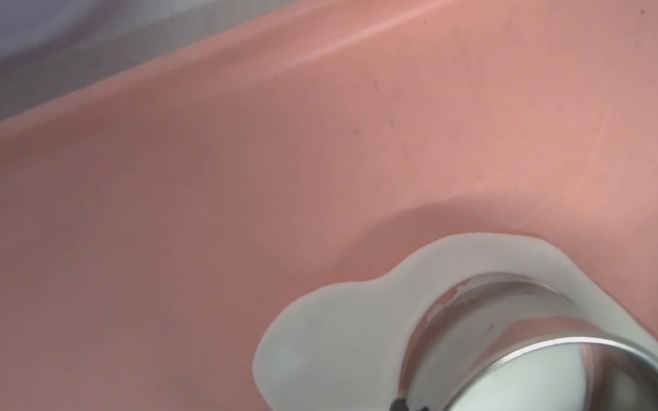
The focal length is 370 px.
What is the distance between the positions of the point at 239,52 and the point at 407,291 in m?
0.078

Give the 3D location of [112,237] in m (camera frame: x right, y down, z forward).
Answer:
(-0.055, 0.008, 0.110)

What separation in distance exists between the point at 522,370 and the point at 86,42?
0.470ft

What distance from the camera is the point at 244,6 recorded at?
10.1cm

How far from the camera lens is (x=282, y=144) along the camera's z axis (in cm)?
10.5

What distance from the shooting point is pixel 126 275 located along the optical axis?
0.365ft

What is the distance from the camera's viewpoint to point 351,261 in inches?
4.32

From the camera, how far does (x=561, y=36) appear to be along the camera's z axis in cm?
9.8

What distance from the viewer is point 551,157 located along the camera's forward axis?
103 millimetres

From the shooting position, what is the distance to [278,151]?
0.106 metres

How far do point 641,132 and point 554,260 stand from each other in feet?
0.152

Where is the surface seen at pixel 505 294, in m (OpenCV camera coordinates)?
(0.053, 0.025, 0.104)

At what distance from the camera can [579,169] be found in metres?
0.103

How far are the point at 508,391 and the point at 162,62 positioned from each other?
0.127 meters

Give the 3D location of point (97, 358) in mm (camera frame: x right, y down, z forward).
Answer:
(-61, 38, 115)

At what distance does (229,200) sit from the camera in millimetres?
108

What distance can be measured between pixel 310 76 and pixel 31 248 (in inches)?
3.26
